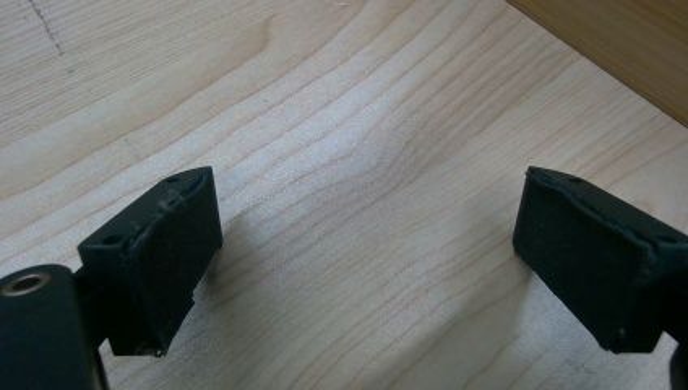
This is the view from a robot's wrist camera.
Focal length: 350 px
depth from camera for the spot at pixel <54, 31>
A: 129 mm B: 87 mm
A
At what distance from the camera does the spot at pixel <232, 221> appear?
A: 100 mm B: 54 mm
A
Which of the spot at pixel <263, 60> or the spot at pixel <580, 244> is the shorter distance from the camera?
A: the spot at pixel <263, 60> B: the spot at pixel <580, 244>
B
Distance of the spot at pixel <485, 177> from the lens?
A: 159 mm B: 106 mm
B
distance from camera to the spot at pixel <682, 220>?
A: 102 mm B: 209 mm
A
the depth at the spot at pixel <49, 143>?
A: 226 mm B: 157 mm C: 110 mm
C
